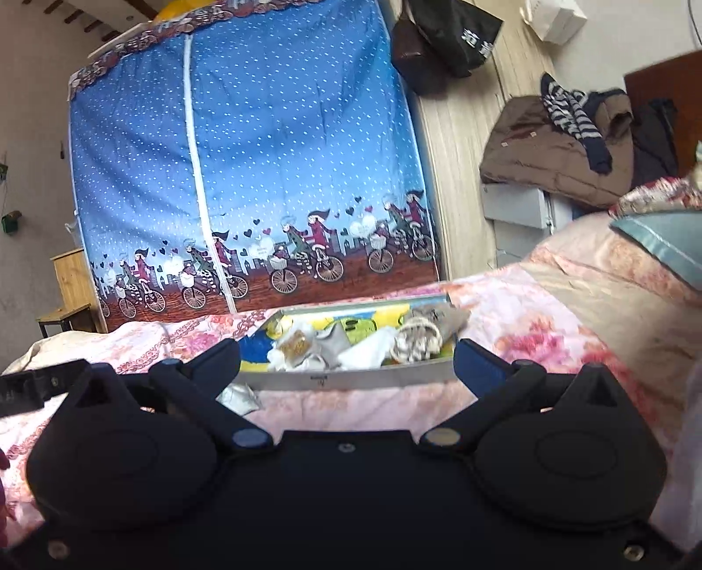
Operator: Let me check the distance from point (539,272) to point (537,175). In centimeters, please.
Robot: 29.0 centimeters.
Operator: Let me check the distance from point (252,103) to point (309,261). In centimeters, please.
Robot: 62.2 centimeters.
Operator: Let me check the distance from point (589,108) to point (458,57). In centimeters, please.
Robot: 44.9 centimeters.
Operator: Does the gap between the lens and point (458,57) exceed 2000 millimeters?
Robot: No.
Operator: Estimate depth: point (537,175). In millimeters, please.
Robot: 751 millimeters.
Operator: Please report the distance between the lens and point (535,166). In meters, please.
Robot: 0.762 meters.
